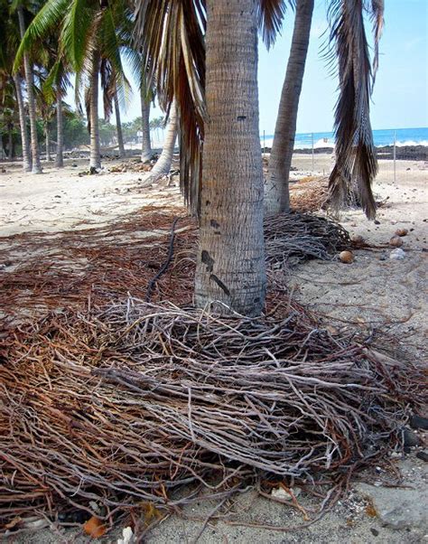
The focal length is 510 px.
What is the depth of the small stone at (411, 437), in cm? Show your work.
Edges: (407, 428), (407, 447)
Actual size ≈ 10.2 cm
Apparent size = 447 - 428 = 19 px
Distance from the camera = focal length * actual size / apparent size = 510 * 10.2 / 19 = 273.8 cm
